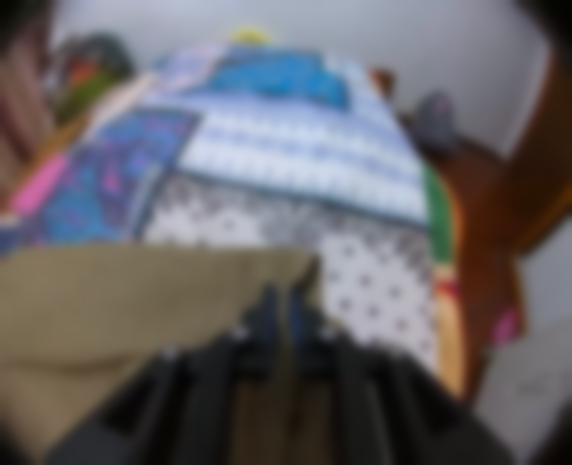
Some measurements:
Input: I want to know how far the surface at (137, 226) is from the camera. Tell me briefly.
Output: The camera is 149 millimeters from the surface at (137, 226).
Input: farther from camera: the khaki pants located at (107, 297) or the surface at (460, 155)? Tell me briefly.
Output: That would be the surface at (460, 155).
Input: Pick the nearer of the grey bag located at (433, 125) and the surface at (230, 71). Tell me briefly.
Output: The closer one is the surface at (230, 71).
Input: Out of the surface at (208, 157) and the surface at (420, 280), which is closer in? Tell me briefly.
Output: The nearer one is the surface at (420, 280).
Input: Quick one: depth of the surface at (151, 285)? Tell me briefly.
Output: It's 121 millimeters away.
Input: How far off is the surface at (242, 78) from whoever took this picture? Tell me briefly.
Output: Roughly 247 millimeters.
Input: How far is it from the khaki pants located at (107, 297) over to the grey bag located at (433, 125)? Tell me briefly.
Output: approx 1421 millimeters
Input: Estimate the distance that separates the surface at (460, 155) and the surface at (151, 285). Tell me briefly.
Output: Around 1759 millimeters.
